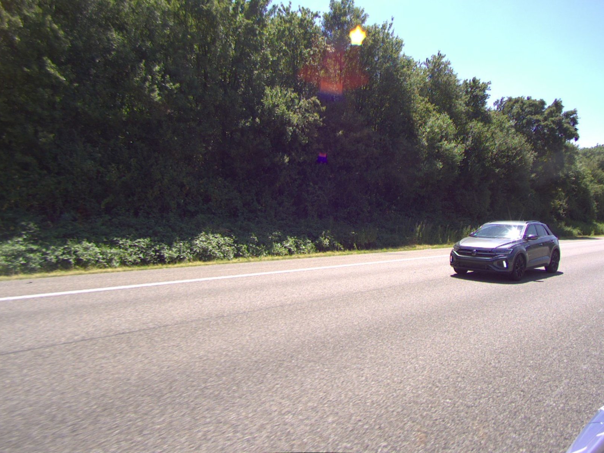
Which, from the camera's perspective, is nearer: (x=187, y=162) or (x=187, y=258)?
(x=187, y=258)

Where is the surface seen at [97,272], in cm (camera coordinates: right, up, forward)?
(-582, -125, 1084)

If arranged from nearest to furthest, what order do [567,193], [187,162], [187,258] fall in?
[187,258] → [187,162] → [567,193]

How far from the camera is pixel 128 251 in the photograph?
1344cm

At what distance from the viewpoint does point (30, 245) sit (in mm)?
12078

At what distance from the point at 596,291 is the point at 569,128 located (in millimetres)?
42891

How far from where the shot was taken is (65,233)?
1370cm

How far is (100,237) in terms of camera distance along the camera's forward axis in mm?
13922

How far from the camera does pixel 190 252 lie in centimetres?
1496

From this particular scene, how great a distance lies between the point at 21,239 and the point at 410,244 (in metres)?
19.1

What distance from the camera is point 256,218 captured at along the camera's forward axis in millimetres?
20487

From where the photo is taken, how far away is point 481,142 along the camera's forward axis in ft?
110

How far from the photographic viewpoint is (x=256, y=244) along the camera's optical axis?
17.2 metres

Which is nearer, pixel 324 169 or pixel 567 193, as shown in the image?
pixel 324 169

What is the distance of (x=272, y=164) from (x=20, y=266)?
1328 cm

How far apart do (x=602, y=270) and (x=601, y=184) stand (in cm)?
6370

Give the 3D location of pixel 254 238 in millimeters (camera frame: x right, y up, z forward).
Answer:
(-2168, -513, 17106)

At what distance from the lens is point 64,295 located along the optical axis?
24.5 ft

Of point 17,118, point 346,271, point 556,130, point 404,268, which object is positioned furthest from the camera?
point 556,130

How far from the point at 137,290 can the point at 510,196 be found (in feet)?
128

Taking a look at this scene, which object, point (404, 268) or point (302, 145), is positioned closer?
point (404, 268)

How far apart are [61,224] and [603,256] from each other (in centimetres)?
2233

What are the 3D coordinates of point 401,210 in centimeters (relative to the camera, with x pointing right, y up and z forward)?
(778, 124, 2915)
